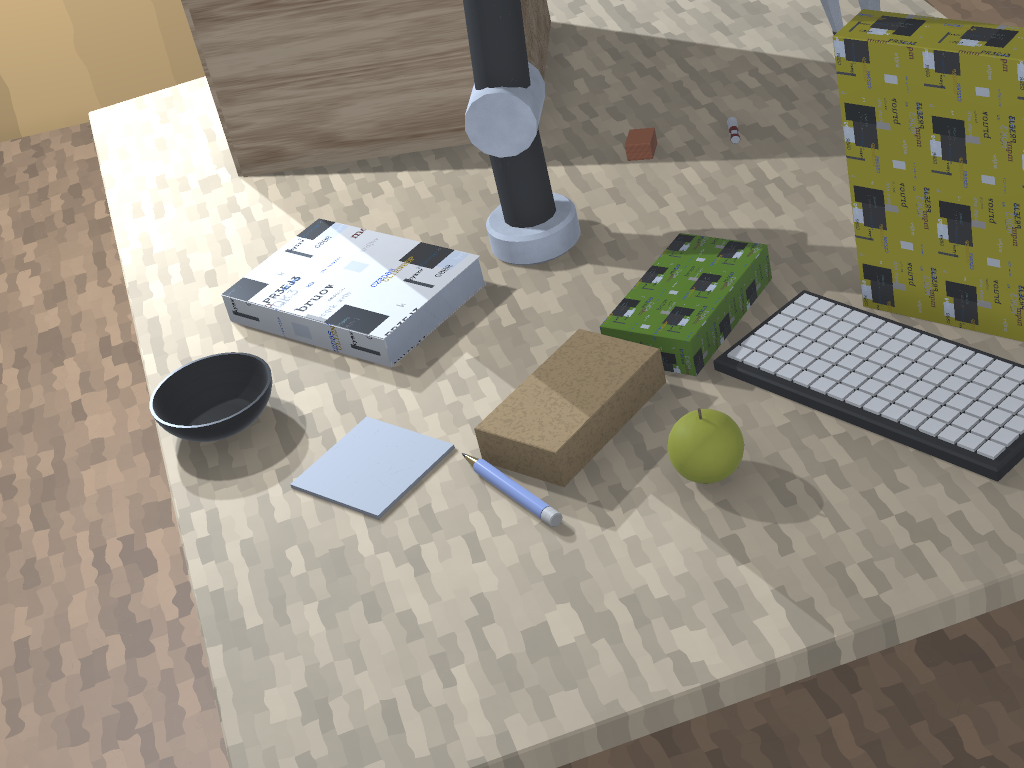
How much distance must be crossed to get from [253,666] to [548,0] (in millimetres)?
1211

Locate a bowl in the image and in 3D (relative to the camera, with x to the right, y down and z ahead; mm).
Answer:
[212,396], at (-291, 12, 1823)

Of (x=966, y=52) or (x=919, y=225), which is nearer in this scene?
(x=966, y=52)

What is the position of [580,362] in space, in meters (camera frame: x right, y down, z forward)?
(0.062, -0.019, 1.687)

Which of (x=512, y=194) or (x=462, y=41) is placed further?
(x=462, y=41)

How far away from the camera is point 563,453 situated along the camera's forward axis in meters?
1.596

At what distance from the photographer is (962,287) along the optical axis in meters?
1.650

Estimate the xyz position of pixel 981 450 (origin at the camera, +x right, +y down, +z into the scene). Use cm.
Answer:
(37.8, 5.4, 151.1)

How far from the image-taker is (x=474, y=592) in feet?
4.994

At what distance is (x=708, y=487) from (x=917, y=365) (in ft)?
0.715

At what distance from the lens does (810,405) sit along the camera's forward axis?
1.625 meters

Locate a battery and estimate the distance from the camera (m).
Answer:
(733, 130), 2.036 m

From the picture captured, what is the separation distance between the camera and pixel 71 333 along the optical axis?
3.438m

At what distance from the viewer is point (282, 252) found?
1.971 m

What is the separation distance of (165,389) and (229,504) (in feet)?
0.572

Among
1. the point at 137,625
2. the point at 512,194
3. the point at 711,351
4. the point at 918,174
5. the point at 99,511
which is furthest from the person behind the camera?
the point at 99,511

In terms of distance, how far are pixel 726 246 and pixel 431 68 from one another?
48.4cm

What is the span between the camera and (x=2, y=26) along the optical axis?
4.037 meters

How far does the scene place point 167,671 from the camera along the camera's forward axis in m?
2.624
